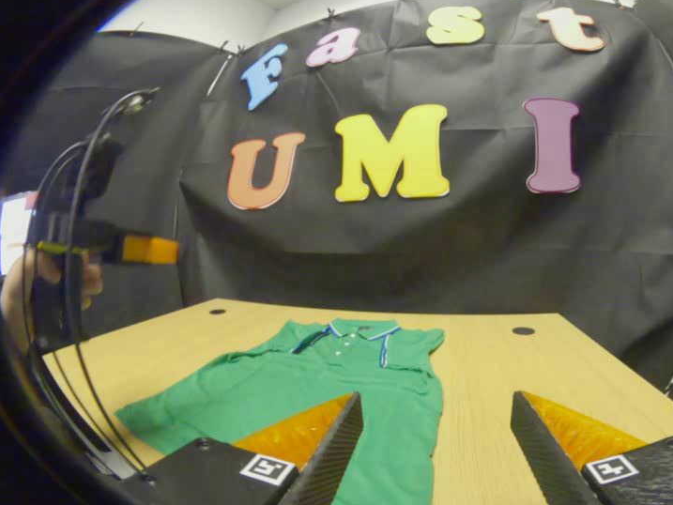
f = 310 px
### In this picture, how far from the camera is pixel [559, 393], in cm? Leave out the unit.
29.0

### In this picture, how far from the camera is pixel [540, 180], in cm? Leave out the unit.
61.0

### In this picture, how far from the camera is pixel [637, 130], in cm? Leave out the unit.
42.6

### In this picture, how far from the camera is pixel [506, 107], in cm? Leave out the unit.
64.5

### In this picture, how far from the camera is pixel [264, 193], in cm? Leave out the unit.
100.7

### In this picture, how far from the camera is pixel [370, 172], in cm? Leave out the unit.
85.3

